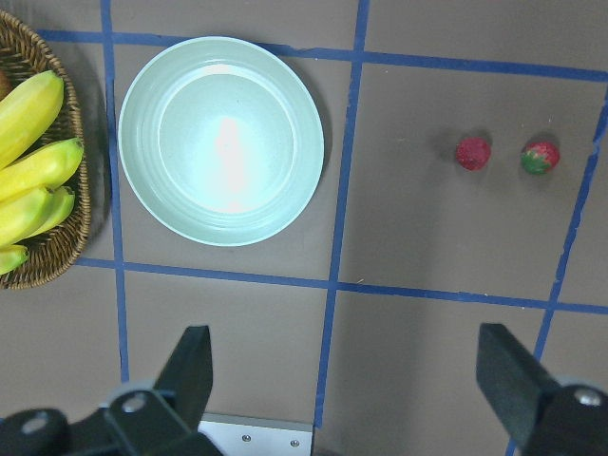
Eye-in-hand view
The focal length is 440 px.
<question>depth of the spot at pixel (x=586, y=184)
In centimeters, please.</question>
<answer>43.5 centimeters.</answer>
<question>what is distance between the spot at pixel (x=195, y=408) and the spot at pixel (x=586, y=184)
In centimeters, please.</question>
<answer>44.3 centimeters.</answer>
<question>camera to the spot at pixel (x=512, y=332) distance pls
In centimeters, please.</question>
<answer>48.7 centimeters.</answer>
